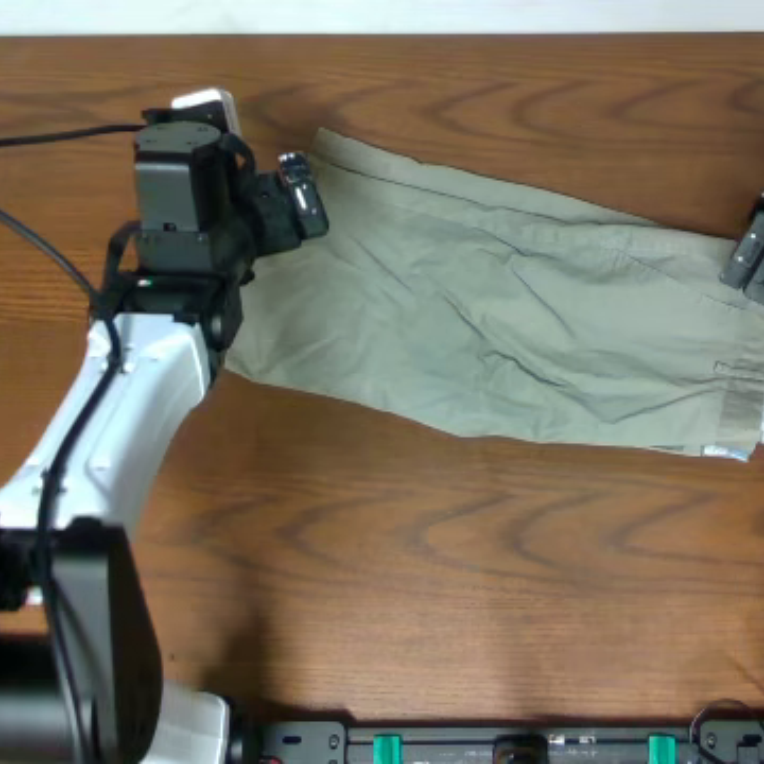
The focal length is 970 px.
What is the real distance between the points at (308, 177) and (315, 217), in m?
0.03
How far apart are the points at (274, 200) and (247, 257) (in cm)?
5.9
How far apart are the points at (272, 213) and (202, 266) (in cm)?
12.5
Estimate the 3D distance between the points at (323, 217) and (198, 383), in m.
0.23
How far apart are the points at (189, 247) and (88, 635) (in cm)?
29.1
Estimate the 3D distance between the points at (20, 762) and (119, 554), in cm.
14.1
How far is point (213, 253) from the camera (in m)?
0.65
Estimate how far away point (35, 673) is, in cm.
44.9
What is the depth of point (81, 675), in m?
0.44
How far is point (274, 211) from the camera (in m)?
0.76
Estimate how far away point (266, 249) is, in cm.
77.6
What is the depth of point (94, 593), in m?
0.43
